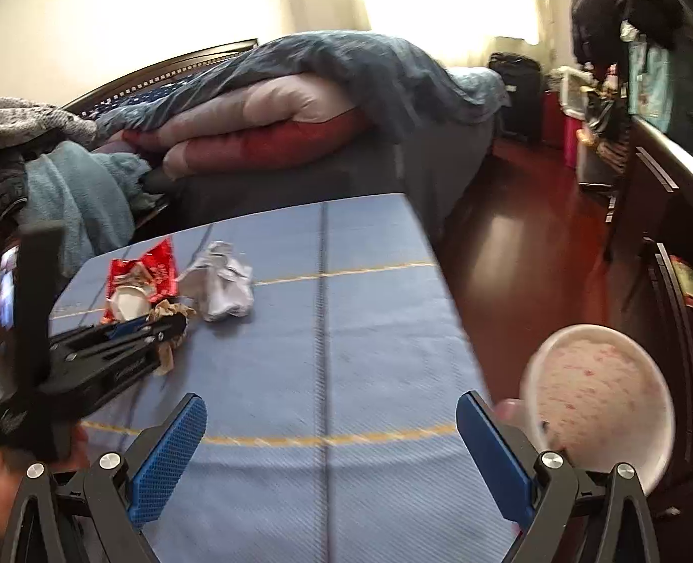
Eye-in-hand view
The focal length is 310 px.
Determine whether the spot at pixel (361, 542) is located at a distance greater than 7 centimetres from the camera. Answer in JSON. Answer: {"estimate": true}
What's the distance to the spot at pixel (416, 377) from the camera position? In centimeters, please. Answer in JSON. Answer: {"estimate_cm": 19.7}
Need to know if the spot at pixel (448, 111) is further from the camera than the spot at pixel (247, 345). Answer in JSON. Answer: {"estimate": true}
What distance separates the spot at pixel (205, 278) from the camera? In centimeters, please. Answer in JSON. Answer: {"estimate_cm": 26.1}
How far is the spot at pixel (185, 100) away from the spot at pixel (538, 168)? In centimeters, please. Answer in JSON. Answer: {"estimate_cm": 201.7}
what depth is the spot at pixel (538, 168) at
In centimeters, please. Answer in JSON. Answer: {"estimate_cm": 167.2}
